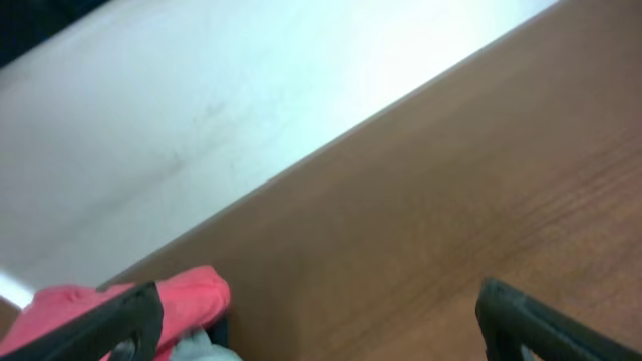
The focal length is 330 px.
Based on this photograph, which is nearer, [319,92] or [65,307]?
[65,307]

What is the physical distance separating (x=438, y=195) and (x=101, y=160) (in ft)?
1.823

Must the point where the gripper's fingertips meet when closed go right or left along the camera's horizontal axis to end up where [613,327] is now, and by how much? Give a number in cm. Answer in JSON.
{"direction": "right", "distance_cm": 19.4}

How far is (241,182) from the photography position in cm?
64.3

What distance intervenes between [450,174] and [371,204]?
0.107m

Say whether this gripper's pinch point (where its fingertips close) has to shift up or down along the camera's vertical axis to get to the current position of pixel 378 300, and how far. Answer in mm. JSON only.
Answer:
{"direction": "down", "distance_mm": 83}

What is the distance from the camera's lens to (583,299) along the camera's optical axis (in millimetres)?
234

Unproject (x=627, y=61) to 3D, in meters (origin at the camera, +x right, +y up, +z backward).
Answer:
(0.389, 0.152, -0.412)

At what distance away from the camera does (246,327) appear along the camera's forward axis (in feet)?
1.224

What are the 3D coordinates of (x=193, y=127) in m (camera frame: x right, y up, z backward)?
(-0.230, 0.095, -0.579)

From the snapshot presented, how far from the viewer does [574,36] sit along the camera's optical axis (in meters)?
0.518

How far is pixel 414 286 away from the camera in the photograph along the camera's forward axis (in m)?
0.310

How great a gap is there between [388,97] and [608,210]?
428 millimetres

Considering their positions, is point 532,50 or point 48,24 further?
point 532,50

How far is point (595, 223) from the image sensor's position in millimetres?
273

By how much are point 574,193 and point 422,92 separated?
1.229 ft

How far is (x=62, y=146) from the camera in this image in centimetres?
54.1

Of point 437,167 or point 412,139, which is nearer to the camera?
point 437,167

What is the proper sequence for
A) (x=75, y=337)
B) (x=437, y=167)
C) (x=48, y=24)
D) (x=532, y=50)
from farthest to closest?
(x=532, y=50) → (x=48, y=24) → (x=437, y=167) → (x=75, y=337)

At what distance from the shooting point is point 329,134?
2.119ft

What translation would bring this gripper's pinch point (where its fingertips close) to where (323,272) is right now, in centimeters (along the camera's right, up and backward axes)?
(0.3, -7.3, -28.7)

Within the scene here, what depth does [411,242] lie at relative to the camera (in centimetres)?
35.3

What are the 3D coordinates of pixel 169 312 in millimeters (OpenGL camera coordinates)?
(-125, -108, -265)

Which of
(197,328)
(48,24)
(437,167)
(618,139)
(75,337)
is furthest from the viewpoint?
(48,24)

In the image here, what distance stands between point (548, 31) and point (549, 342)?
2.269 feet

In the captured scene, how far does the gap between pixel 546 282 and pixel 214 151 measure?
53.2 cm

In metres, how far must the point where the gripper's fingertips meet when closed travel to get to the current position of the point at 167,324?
0.216
